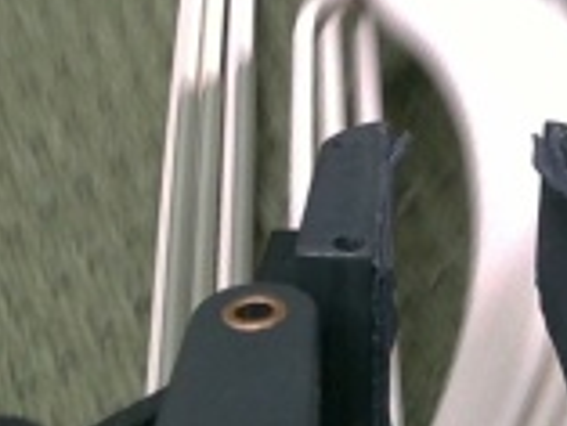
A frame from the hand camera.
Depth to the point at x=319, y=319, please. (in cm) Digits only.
7.6

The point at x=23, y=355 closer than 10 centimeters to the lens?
No.

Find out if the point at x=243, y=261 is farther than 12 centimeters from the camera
Yes.

